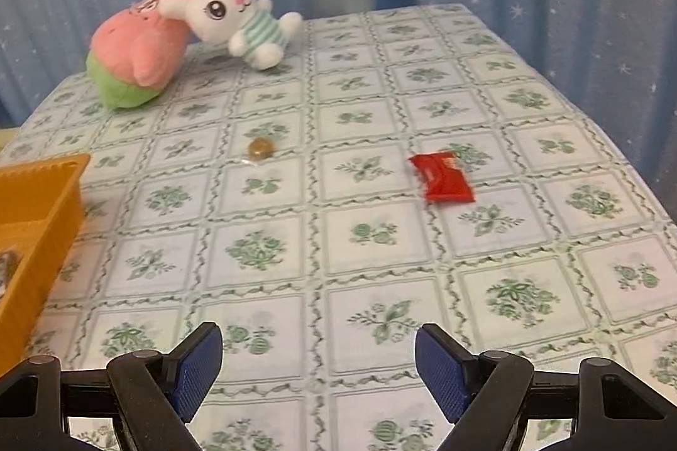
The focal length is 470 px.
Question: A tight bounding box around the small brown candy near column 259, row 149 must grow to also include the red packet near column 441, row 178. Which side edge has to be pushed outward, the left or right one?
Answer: right

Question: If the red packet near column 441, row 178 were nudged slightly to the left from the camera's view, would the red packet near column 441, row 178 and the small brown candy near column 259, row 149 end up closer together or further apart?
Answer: closer together

